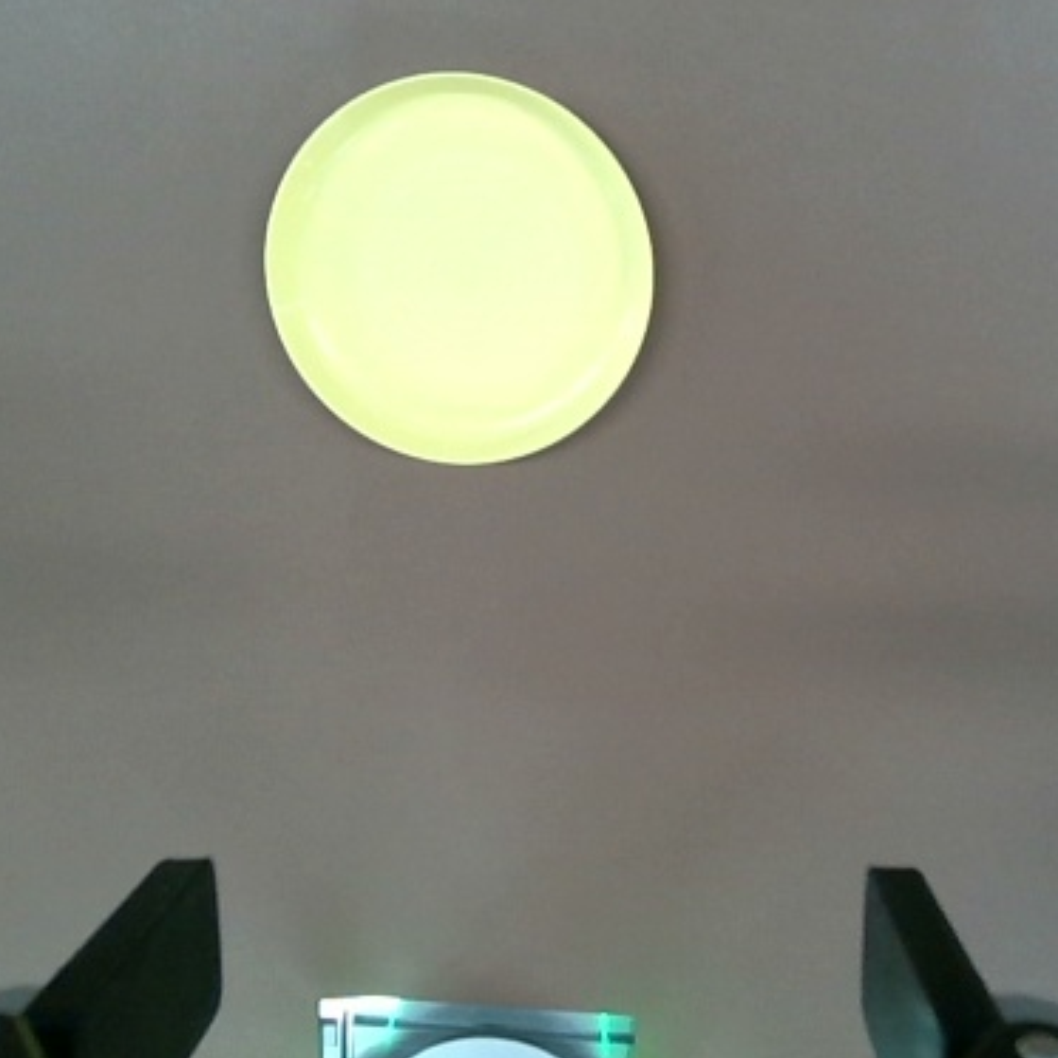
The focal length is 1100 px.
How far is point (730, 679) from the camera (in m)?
0.607
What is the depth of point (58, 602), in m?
0.593
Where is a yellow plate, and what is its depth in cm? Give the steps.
Pixel: (458, 236)
Edges: (319, 128), (598, 407)
Span in pixels = sqrt((598 - 319)**2 + (407 - 128)**2) = 395 px
Physical span ~ 18.4 cm
Distance from the camera = focal length * physical span / span in pixels = 1100 * 18.4 / 395 = 51.2 cm
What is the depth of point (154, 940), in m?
0.128
